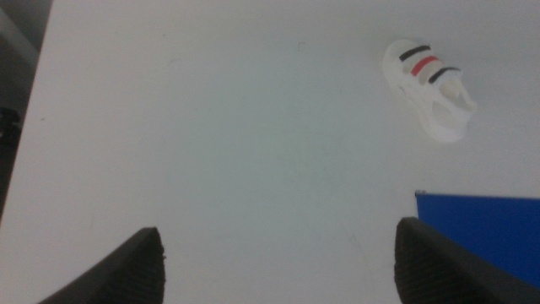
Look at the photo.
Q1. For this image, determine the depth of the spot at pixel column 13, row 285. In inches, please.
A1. 13.8 inches

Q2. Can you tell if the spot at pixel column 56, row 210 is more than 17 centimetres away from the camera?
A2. yes

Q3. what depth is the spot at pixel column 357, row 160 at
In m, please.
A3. 0.424 metres

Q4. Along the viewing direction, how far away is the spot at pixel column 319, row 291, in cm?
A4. 37.1 centimetres

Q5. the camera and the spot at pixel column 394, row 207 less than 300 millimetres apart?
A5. no

